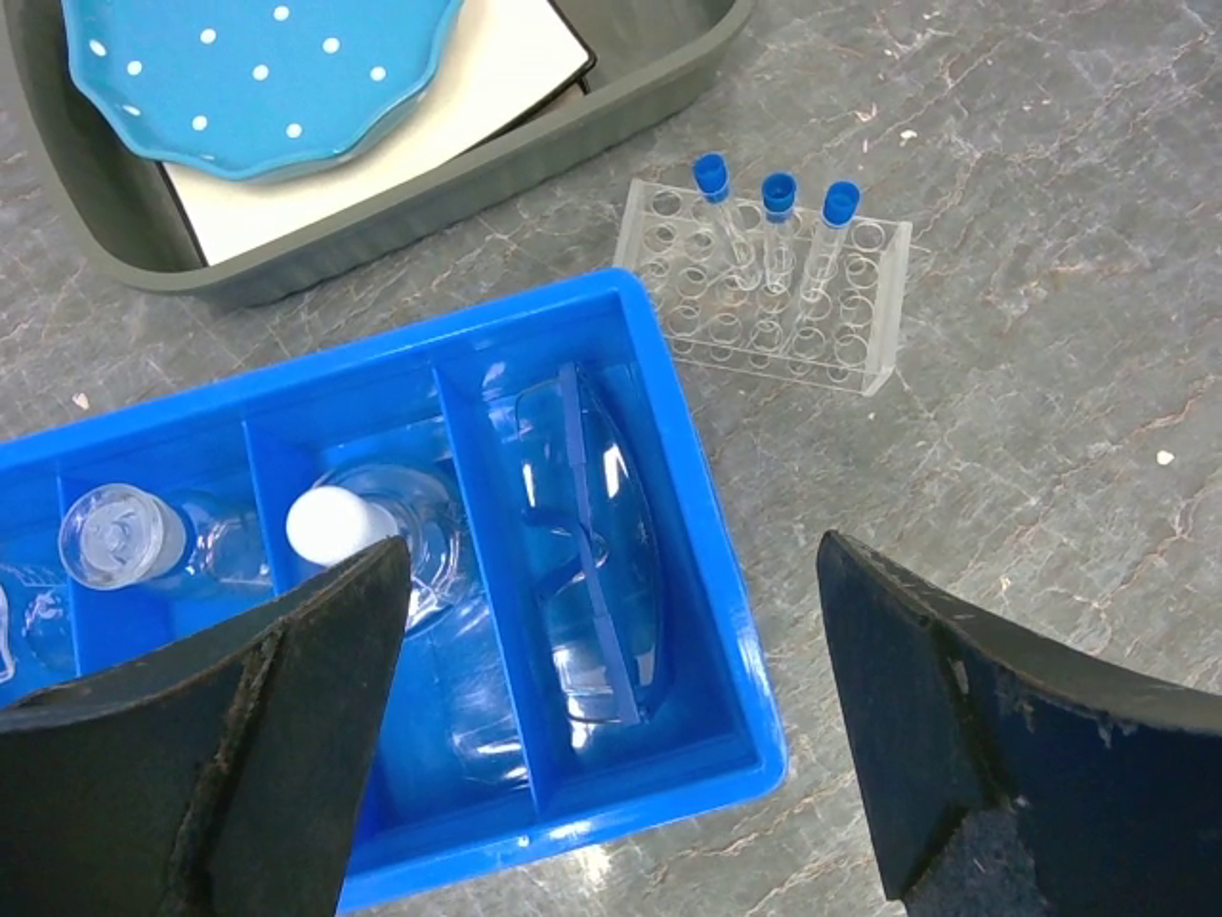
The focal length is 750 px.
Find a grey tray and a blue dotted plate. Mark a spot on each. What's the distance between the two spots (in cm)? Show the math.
Grey tray: at (142, 249), depth ≈ 36.1 cm
Blue dotted plate: at (222, 86), depth ≈ 36.0 cm
Gap in the image plane ≈ 8.8 cm
Depth gap = 36.1 - 36.0 = 0.1 cm
Distance = √(gap in the image plane² + depth gap²) = √(8.8² + 0.1²) = 8.8 cm
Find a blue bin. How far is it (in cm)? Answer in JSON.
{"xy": [422, 392], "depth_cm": 33.0}
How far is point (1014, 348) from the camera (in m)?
0.362
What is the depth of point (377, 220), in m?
0.338
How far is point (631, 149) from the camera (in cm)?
39.7
